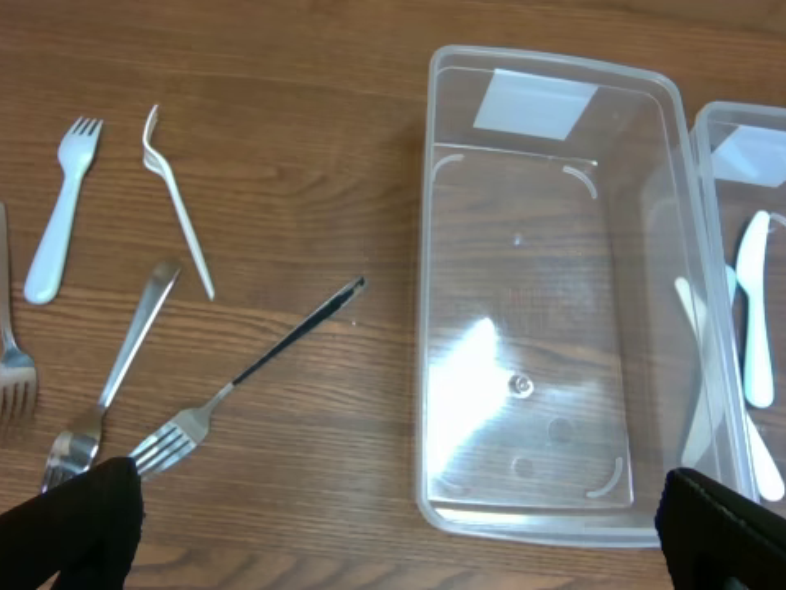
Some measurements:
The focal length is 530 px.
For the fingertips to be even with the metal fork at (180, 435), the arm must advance 0.20 m.
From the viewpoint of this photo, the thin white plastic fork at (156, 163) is 0.42 m away.
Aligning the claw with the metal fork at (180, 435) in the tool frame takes 0.15 m to the left and 0.16 m down.
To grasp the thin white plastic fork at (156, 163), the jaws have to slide left.
